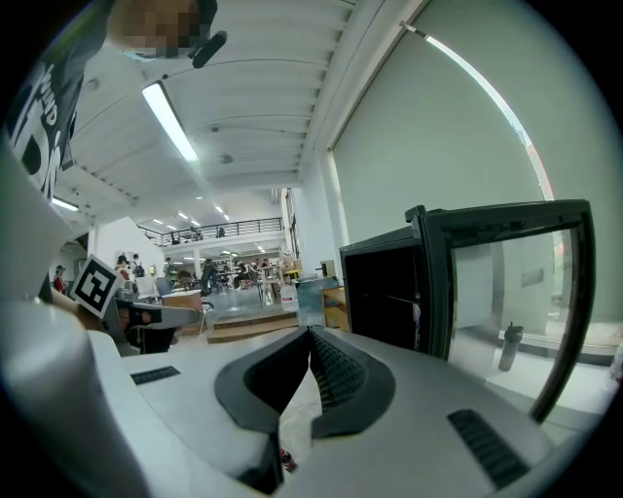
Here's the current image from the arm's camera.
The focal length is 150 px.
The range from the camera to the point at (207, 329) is 207.0 cm.
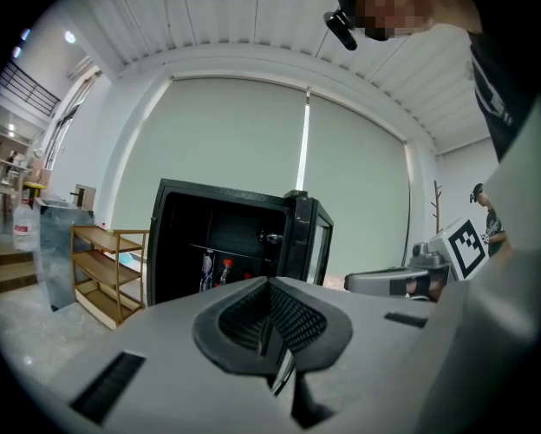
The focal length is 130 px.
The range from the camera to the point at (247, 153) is 105.9 cm.
